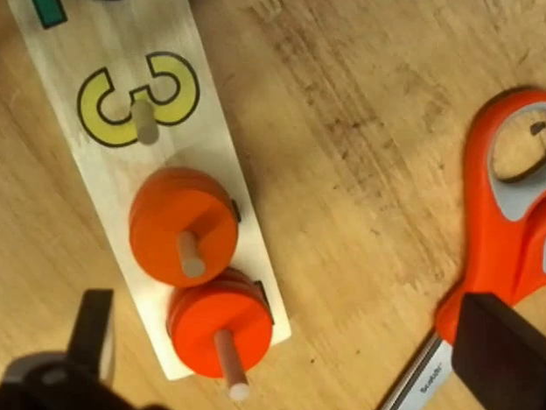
Taking depth into account, the point at (16, 83) and the point at (436, 144) are 0.158 m apart.
In camera coordinates, the point at (150, 171) has a depth of 0.222 m.
The additional distance from the camera to the point at (436, 144), beyond the point at (16, 83), is 0.051 m.
Looking through the camera, the point at (234, 329) is about 0.229 m away.
In this image, the depth of the point at (7, 161) is roughly 0.218 m.
From the viewpoint of this photo, the point at (134, 165) is 0.220 m away.
The camera's distance to the point at (36, 377) comes out to 0.107 m.
